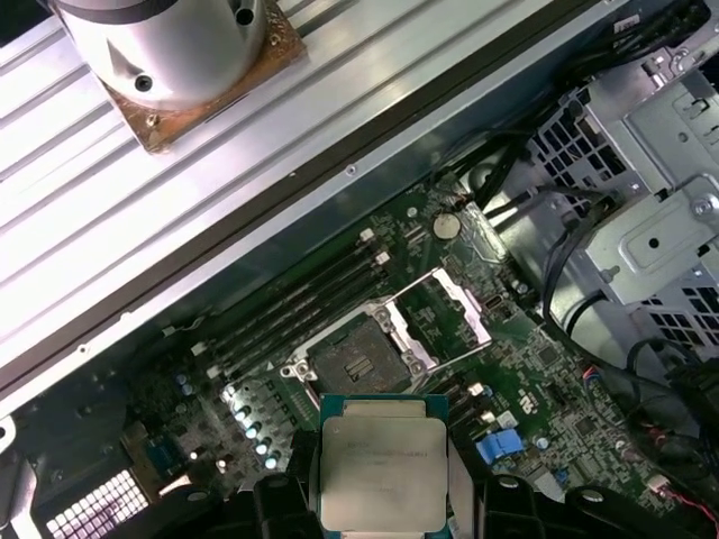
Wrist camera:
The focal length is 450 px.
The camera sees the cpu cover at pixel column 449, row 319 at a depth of 33.5 centimeters.
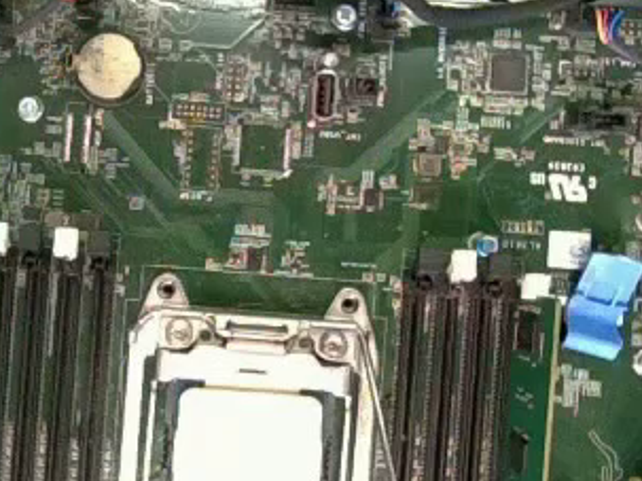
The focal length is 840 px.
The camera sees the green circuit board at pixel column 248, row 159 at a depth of 25.4 centimeters.
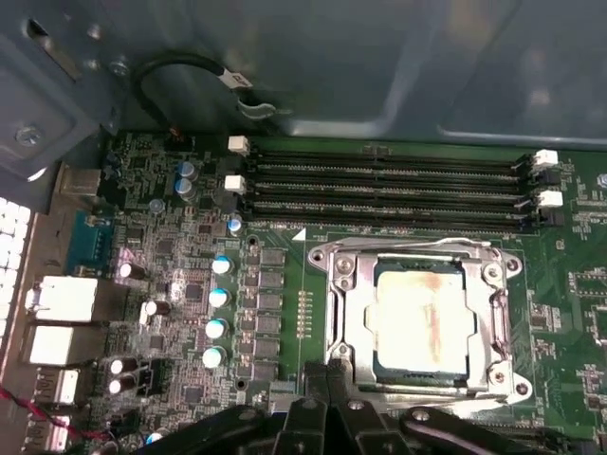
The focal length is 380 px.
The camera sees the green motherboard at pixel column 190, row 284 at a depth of 17.8 centimeters.
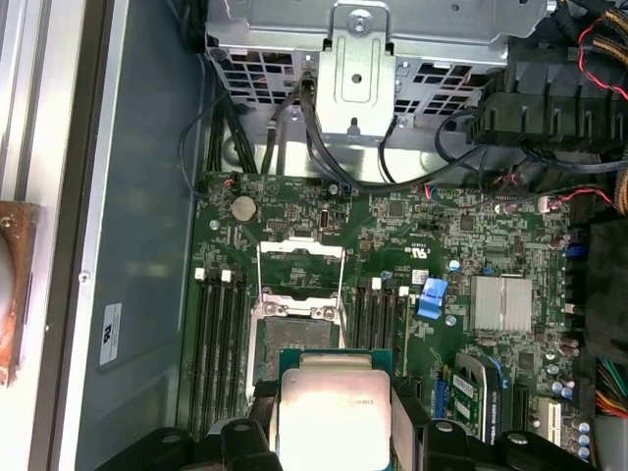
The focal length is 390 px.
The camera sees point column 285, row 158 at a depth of 33.6 centimeters.
